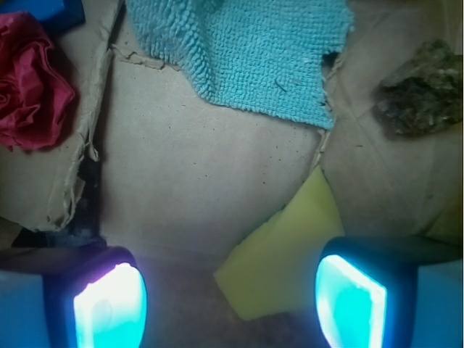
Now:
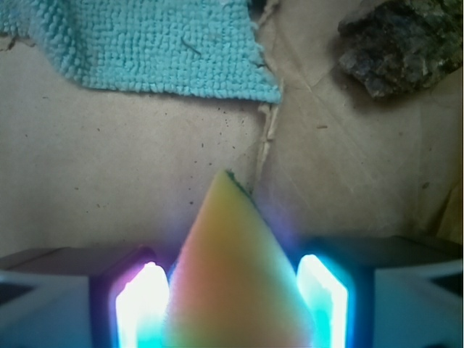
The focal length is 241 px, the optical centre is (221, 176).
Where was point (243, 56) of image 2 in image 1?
[313, 96]
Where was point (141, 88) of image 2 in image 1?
[245, 108]
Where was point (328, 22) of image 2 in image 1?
[376, 75]
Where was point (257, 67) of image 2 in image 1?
[321, 105]
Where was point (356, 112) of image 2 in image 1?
[386, 138]
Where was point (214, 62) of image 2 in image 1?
[294, 98]
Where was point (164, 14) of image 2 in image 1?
[266, 63]
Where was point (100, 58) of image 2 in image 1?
[222, 86]
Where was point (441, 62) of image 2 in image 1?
[445, 117]
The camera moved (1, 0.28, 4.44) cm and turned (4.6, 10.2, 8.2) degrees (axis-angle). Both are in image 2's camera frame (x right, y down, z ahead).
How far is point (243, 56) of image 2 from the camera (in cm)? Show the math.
Same point in image 1: (313, 96)
Lens distortion: small
Corrected for the turn = (313, 96) rotated by (-4.6, -10.2, -8.2) degrees = (255, 112)
Parallax in y = 112 − 56 = 56 px
Pixels from centre = 112 − 176 = -64 px
Depth = (focal length × move down − pixels from centre × move ahead) / parallax = (241 × 0.28 − (-64) × 4.44) / 56 = (67.48 − (-284.16)) / 56 = 351.64 / 56 = 6.3 cm
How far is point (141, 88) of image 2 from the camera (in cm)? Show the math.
Same point in image 1: (245, 108)
Lens distortion: small
Corrected for the turn = (245, 108) rotated by (-4.6, -10.2, -8.2) degrees = (194, 129)
Parallax in x = 194 − 141 = 53 px
Pixels from centre = 194 − 221 = -27 px
Depth = (focal length × move right − pixels from centre × move ahead) / parallax = (241 × 1 − (-27) × 4.44) / 53 = (241 − (-119.88)) / 53 = 360.88 / 53 = 6.8 cm
